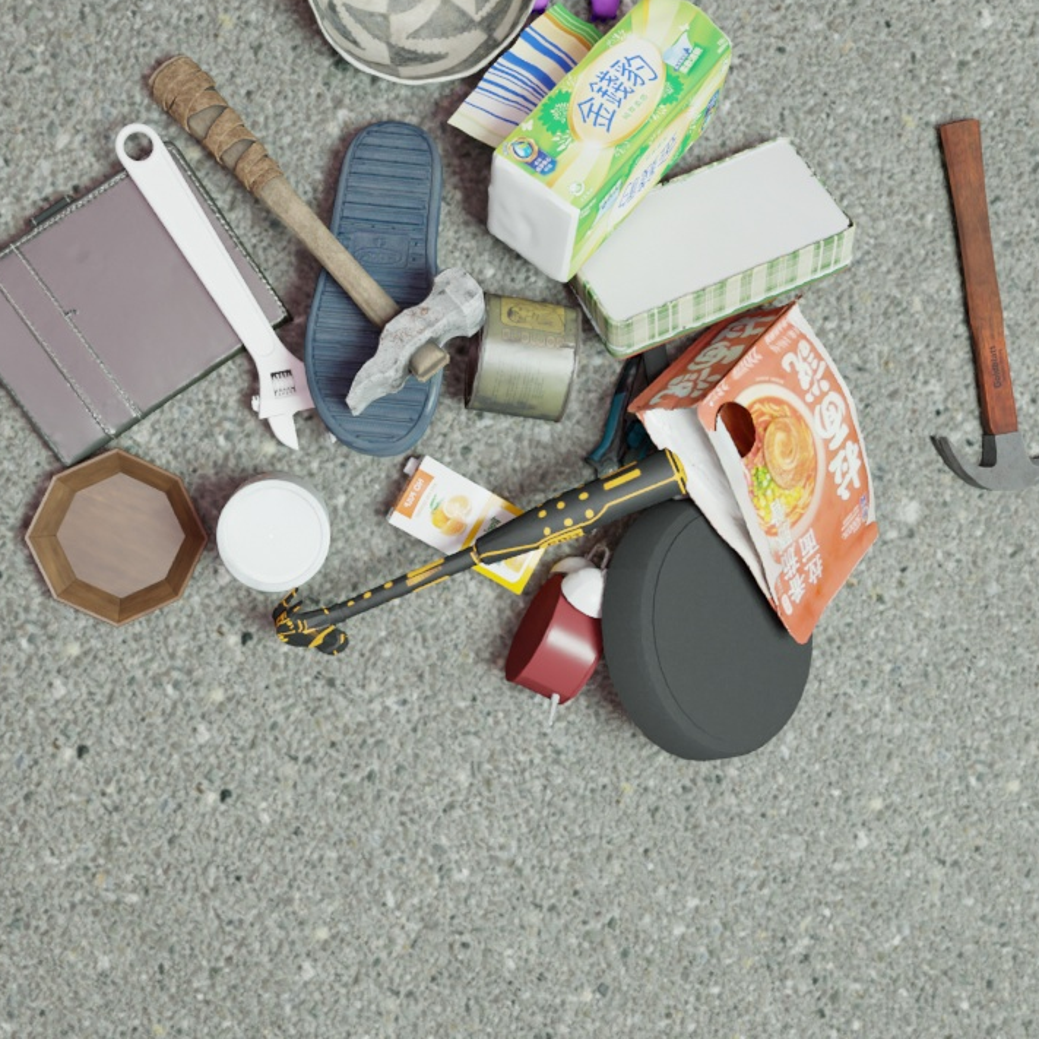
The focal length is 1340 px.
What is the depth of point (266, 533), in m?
0.951
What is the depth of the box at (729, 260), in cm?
101.9
